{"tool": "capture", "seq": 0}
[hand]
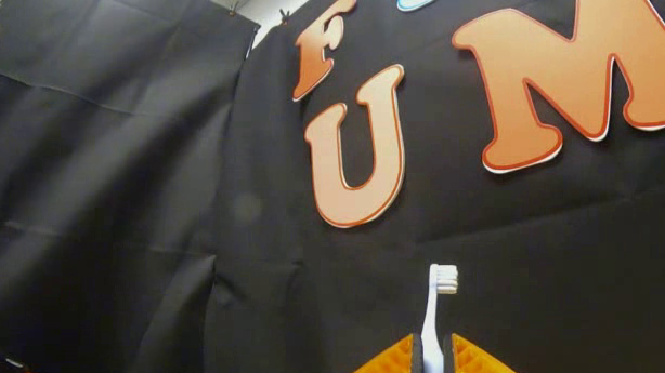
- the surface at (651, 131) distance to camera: 11.3 inches
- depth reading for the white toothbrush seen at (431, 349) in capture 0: 4.9 inches
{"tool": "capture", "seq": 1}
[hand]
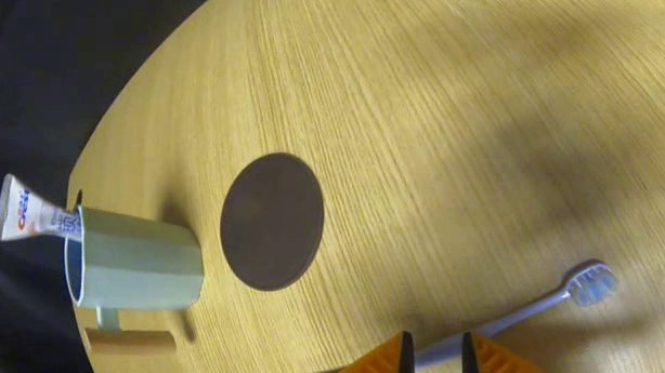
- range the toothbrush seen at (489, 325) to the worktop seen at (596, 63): 6.4 inches
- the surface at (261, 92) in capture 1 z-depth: 10.6 inches
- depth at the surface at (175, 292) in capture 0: 29.3 inches
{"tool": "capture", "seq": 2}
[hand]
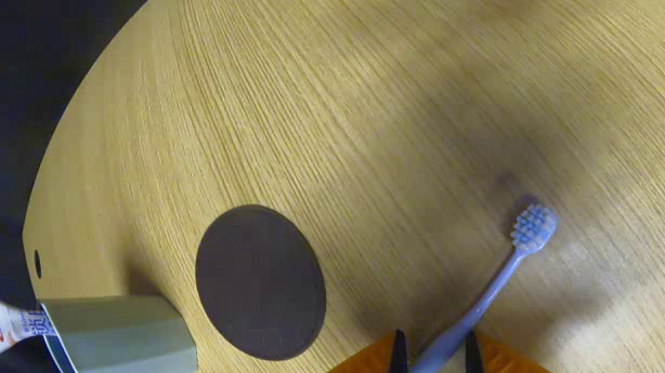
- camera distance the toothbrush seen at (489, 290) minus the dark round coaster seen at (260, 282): -2.2 inches
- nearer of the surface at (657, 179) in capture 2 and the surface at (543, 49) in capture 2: The surface at (657, 179) in capture 2
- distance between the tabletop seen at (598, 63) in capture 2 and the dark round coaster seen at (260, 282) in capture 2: 8.6 inches
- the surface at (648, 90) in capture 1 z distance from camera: 4.3 inches
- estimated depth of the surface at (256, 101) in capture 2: 8.1 inches
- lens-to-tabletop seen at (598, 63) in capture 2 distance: 4.6 inches
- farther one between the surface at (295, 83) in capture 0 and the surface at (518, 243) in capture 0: The surface at (295, 83) in capture 0
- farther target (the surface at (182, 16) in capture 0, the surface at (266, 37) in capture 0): The surface at (266, 37) in capture 0
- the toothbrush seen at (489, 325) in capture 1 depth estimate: 5.2 inches
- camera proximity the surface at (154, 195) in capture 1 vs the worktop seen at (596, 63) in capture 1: The worktop seen at (596, 63) in capture 1
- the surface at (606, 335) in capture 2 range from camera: 4.1 inches
